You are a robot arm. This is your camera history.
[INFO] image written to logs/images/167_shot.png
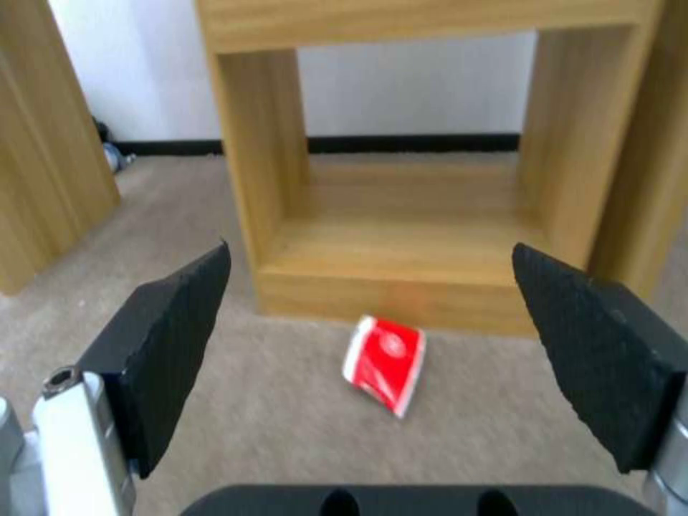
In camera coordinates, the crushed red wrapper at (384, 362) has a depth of 58.2cm.
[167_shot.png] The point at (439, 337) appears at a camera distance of 67.2cm.
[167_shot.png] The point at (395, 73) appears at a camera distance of 112.7cm.
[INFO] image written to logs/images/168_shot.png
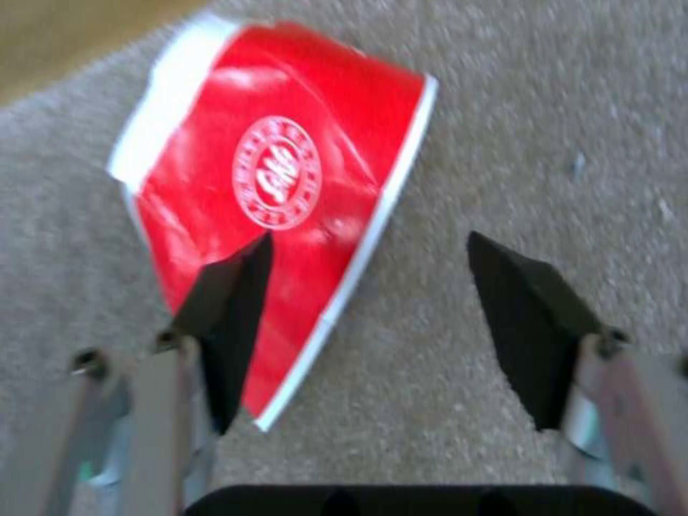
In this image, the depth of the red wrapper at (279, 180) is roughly 15.2cm.
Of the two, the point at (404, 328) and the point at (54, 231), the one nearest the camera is the point at (404, 328).
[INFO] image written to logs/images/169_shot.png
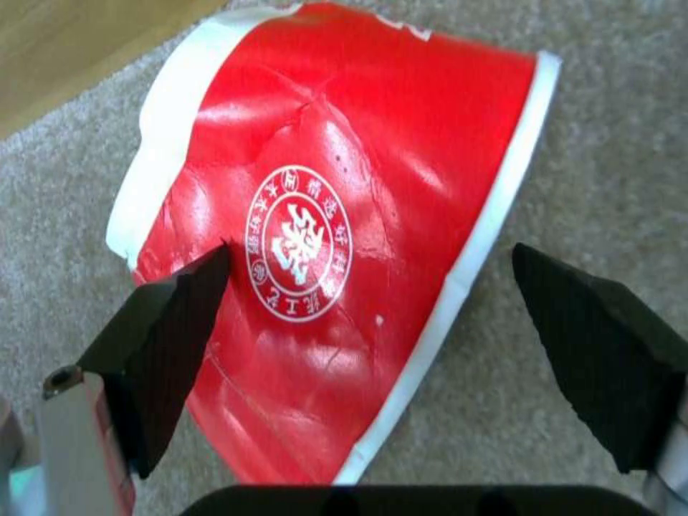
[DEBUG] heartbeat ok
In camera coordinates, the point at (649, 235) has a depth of 12.9cm.
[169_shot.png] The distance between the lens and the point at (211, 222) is 12.8cm.
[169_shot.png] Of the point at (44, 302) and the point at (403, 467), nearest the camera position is the point at (403, 467).
